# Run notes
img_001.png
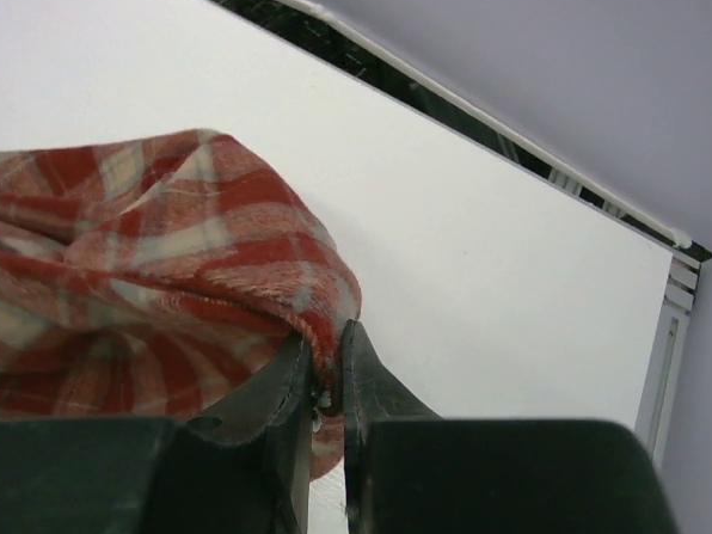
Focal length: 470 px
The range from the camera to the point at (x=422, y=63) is 0.55 meters.
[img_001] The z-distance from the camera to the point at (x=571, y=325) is 0.47 meters.
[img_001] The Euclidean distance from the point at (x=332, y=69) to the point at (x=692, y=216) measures 0.43 meters.
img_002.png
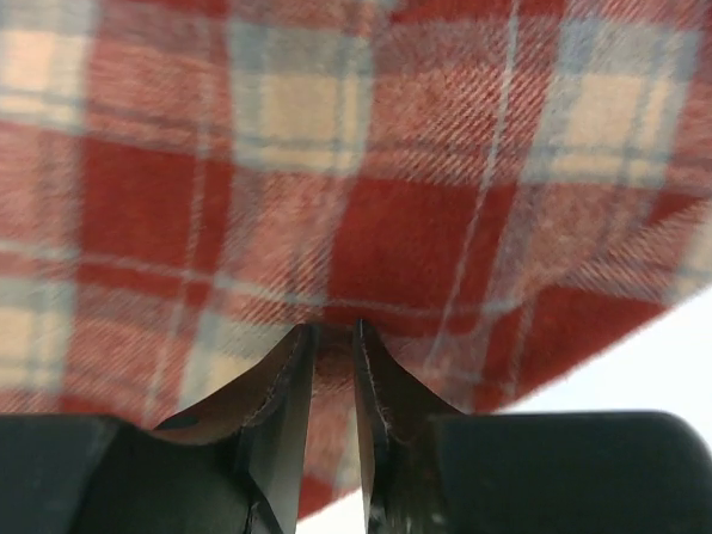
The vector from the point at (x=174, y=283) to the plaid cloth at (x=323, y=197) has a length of 0.06 meters.
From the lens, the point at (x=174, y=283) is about 0.15 meters away.
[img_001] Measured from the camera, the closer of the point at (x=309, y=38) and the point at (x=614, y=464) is the point at (x=614, y=464).
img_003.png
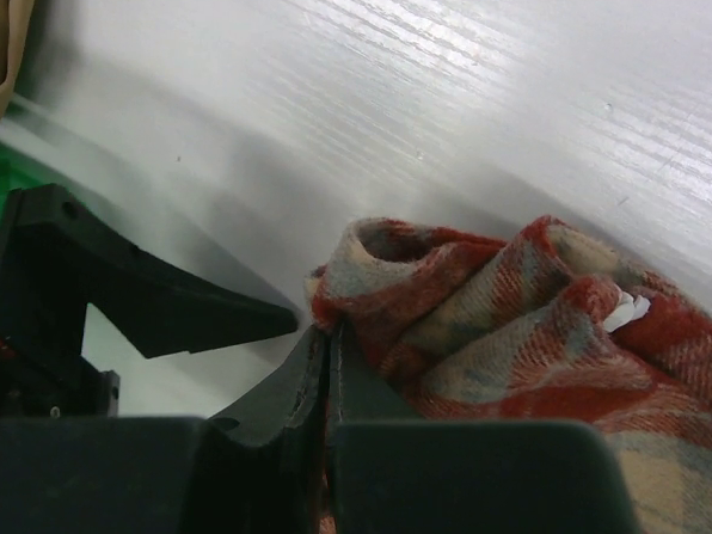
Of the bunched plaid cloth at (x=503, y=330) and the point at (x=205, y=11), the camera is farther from the point at (x=205, y=11).
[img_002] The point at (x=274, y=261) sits 0.15 meters from the camera.
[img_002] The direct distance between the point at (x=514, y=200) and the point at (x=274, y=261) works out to 0.07 meters.
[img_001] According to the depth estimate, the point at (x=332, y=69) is 0.54 meters from the camera.
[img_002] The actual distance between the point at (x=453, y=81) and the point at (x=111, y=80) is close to 0.10 meters.
